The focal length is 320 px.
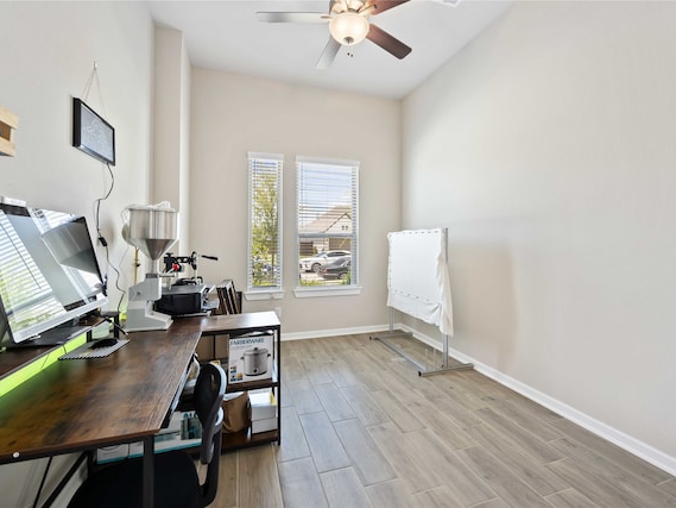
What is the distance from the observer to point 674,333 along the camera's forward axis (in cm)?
172

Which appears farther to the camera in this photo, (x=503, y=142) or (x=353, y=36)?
(x=503, y=142)

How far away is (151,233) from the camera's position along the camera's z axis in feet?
6.07

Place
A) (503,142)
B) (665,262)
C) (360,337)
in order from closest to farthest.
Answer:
(665,262), (503,142), (360,337)

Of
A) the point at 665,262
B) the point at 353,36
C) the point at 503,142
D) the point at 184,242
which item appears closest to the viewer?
the point at 665,262

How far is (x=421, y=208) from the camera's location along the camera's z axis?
4.11 metres

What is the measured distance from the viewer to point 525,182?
8.67 ft

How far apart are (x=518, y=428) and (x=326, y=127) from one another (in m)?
3.81

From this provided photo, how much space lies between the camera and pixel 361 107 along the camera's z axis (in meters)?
4.41

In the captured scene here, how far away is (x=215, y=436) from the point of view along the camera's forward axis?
112 centimetres

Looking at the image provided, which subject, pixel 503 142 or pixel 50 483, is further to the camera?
pixel 503 142

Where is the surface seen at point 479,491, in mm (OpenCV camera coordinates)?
(721, 1207, 1605)

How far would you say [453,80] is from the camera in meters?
3.53

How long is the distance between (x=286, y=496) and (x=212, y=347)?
1.51m

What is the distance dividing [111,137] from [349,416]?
2.43 m

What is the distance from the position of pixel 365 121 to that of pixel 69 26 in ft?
11.2

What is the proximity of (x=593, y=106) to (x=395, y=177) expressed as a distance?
2.62 m

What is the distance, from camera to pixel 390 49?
2637 millimetres

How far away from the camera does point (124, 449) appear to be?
1.83m

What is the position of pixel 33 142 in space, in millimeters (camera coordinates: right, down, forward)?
(-1207, -444, 1310)

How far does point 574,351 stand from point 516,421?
2.15 ft

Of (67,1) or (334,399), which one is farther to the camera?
(334,399)

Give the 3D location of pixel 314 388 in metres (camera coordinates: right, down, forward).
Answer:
(-0.20, 1.16, 2.78)
